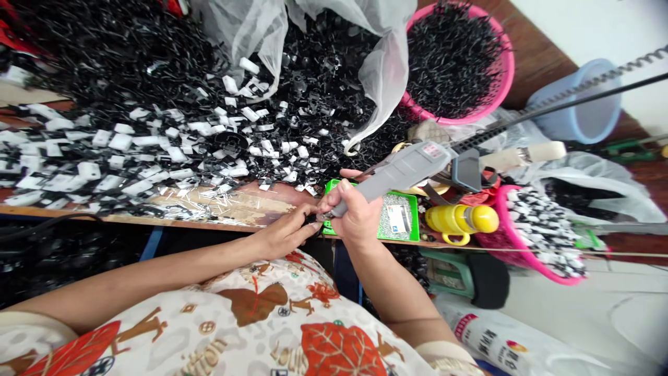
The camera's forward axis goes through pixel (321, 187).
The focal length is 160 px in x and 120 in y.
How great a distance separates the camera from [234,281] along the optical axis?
0.680 feet

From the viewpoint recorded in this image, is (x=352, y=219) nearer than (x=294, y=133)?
Yes

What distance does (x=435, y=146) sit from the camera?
0.151 metres

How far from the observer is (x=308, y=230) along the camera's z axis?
9.91 inches

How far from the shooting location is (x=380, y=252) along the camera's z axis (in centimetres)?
22.5

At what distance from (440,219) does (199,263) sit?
51.0cm

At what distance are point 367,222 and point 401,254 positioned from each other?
864mm

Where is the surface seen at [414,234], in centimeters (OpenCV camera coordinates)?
(23.0, 15.4, 40.5)

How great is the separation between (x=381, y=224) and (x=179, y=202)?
412 millimetres

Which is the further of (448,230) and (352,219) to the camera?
(448,230)

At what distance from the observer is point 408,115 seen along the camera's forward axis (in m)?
0.416

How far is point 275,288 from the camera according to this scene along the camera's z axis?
0.198m

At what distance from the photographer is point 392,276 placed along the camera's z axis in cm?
23.0

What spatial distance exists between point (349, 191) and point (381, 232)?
26.7cm

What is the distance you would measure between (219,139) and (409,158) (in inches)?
11.28

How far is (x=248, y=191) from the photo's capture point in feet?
1.062

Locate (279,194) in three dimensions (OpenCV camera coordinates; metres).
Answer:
(-0.087, 0.020, 0.345)

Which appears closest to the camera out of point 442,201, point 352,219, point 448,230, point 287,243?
point 352,219

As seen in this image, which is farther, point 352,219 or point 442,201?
point 442,201

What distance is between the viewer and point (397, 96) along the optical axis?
12.60 inches

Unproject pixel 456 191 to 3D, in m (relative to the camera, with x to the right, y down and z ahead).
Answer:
(0.351, 0.015, 0.426)

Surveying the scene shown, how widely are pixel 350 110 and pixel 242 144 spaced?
0.905ft

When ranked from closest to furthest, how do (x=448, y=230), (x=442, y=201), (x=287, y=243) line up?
1. (x=287, y=243)
2. (x=442, y=201)
3. (x=448, y=230)
